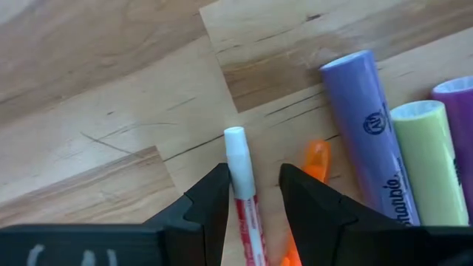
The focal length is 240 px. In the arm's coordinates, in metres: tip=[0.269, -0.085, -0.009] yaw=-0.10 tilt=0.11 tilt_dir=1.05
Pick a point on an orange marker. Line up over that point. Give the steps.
Orange marker: pixel (314, 162)
Going straight down, the gripper lands at: (260, 177)
Offset right in the picture ≈ 0.021 m
Offset up in the picture ≈ 0.010 m
Picture right, in the arm's axes = (cos(yaw), sin(yaw)) = (cos(-0.10), sin(-0.10)) = (0.995, -0.100)
Picture up, in the arm's axes = (-sin(yaw), cos(yaw)) = (0.100, 0.995)
Move = offset right × picture right + offset up × picture up = 0.021 × (0.995, -0.100) + 0.010 × (0.100, 0.995) = (0.022, 0.008) m
Target = tip + move = (0.269, -0.085) + (0.022, 0.008) = (0.291, -0.077) m
Distance to move = √(0.022² + 0.008²) = 0.023 m
Lined up to begin with (within 0.02 m)? 0.023 ≥ 0.02, so no
